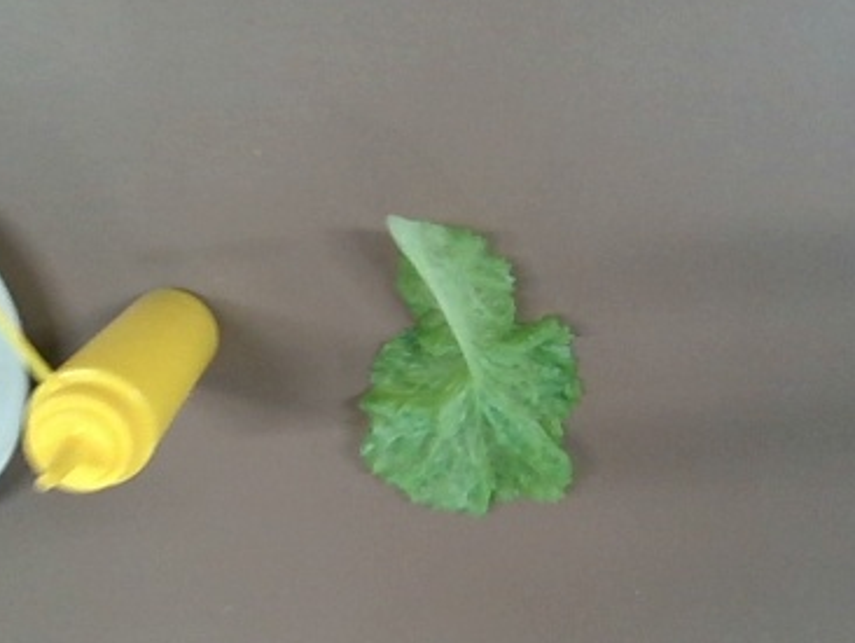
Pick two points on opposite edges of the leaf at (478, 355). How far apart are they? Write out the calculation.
Physical span ~ 13.8 cm
Endpoints: (455, 508), (495, 254)
Span in the image = sqrt((495 - 455)**2 + (508 - 254)**2) = 257 px
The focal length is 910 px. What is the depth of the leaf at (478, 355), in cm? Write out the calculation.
Depth = focal length * physical span / span in the image = 910 * 13.8 / 257 = 48.9 cm
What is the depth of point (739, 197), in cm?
44.2
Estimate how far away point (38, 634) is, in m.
0.52
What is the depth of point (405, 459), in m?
0.48
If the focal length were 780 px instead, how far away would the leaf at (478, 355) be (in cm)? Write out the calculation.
Depth = focal length * physical span / span in the image = 780 * 13.8 / 257 = 41.9 cm
